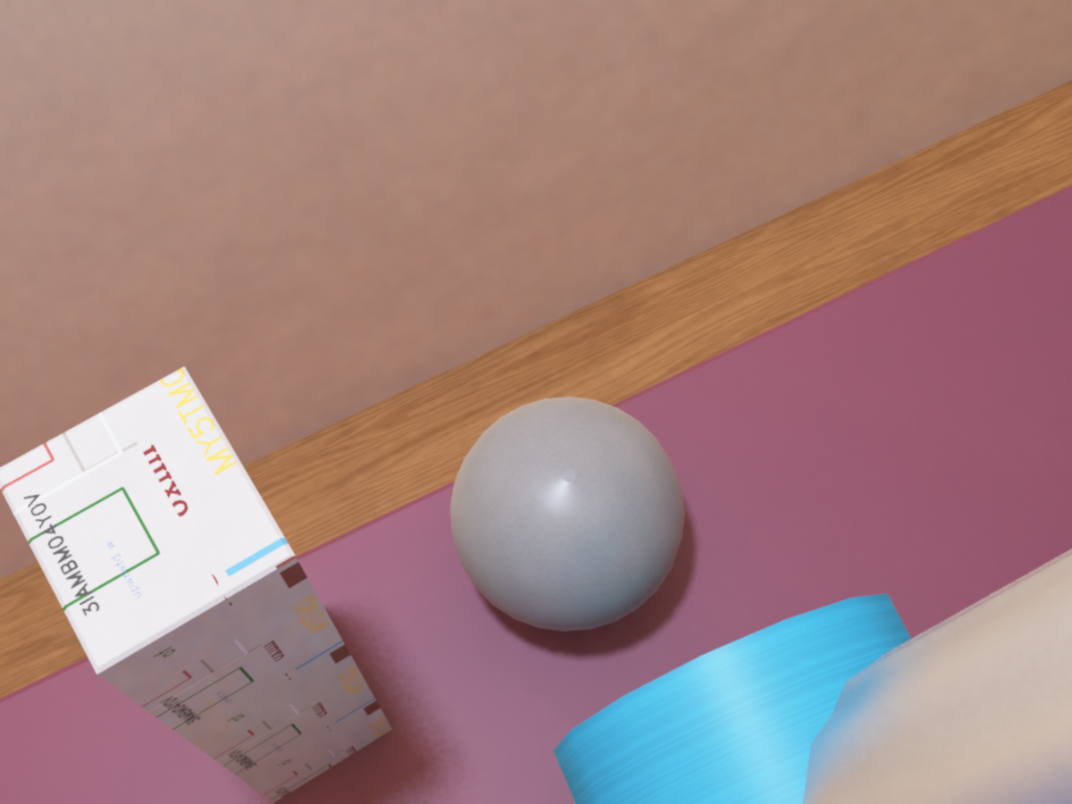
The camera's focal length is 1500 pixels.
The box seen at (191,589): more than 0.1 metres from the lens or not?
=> yep
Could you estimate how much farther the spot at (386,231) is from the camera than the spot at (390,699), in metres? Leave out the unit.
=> 0.563
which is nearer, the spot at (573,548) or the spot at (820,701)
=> spot at (820,701)
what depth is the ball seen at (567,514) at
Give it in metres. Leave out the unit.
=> 0.397
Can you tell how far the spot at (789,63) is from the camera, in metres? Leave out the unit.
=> 1.074
